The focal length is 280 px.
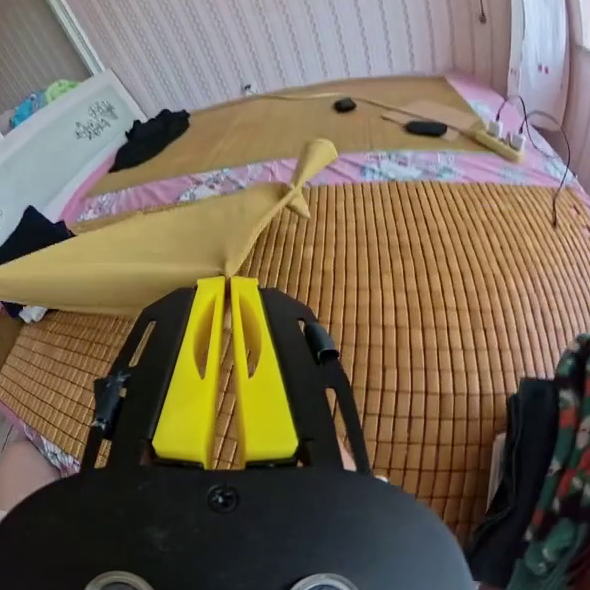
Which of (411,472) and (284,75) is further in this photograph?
(284,75)

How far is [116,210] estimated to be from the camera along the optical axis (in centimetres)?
89.8

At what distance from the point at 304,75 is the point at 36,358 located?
1.77 metres

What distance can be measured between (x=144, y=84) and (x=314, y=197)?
1.59 metres

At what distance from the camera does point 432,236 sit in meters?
0.55

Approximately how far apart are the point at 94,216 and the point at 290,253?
900 millimetres

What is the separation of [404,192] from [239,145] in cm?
66.7

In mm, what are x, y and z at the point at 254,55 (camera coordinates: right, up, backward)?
(-141, 1307, -1188)

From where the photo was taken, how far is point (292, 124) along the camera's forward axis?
998 millimetres

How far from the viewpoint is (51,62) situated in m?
0.91

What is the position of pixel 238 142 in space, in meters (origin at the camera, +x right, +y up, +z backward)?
(-0.201, 0.606, -0.996)

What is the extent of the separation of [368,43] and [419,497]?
173.2cm

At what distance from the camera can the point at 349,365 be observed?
0.44m

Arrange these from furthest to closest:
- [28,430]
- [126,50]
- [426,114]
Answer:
1. [126,50]
2. [426,114]
3. [28,430]

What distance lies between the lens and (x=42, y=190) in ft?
2.98

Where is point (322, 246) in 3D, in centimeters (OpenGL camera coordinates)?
(6.0, 10.1, -59.4)

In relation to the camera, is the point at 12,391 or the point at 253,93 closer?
the point at 12,391

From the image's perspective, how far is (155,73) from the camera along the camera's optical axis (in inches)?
48.94

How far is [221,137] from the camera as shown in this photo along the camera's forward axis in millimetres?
1065

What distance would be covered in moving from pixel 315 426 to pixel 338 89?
1.51m

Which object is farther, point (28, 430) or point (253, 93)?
point (253, 93)

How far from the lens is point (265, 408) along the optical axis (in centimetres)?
6.9

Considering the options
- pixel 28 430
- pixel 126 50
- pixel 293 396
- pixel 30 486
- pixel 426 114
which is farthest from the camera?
pixel 126 50
